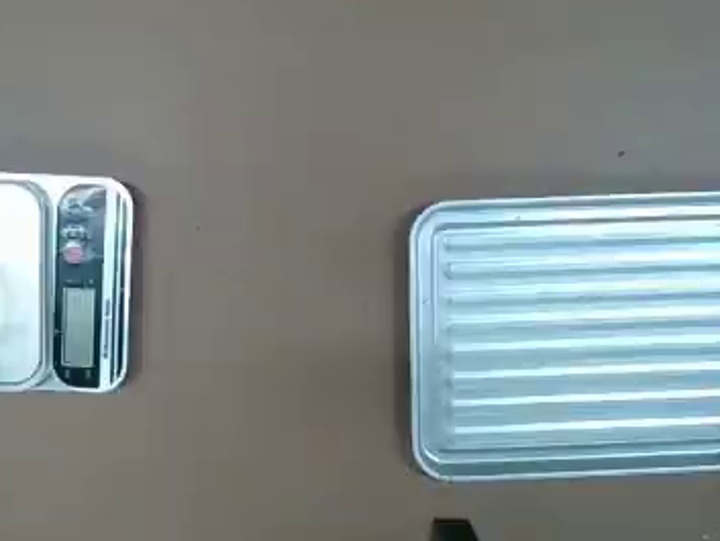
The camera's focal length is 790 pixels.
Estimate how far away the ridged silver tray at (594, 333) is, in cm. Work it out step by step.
Physical span ≈ 19.8 cm
Opposite edges: (591, 196), (599, 474)
Span in the image = √((599 - 591)² + (474 - 196)²) = 278 px
Depth = focal length × physical span / span in the image = 790 × 19.8 / 278 = 56.3 cm
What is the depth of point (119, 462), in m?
0.570
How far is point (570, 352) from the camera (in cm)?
56.1
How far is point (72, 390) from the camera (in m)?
0.564
